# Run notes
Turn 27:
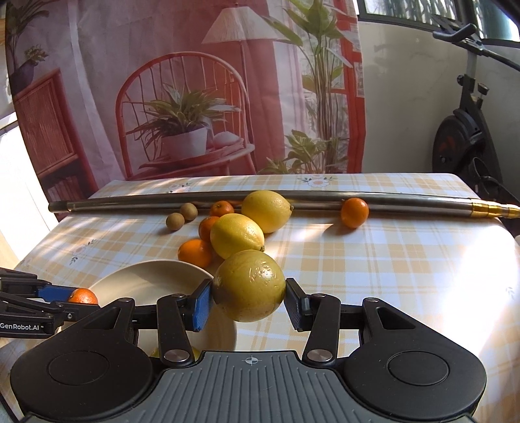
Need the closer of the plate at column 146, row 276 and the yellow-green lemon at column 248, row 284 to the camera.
The yellow-green lemon.

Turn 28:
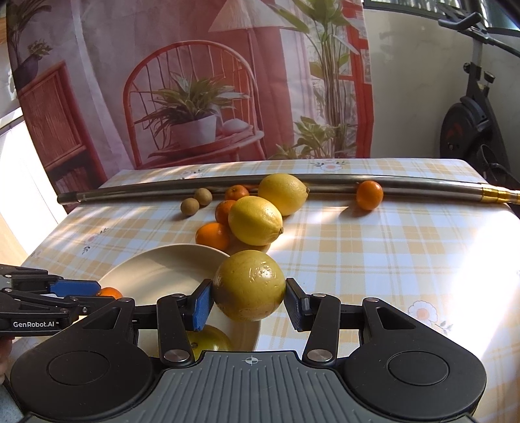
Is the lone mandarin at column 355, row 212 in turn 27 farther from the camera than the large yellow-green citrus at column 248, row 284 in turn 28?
Yes.

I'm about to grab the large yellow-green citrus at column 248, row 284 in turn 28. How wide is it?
4.0 cm.

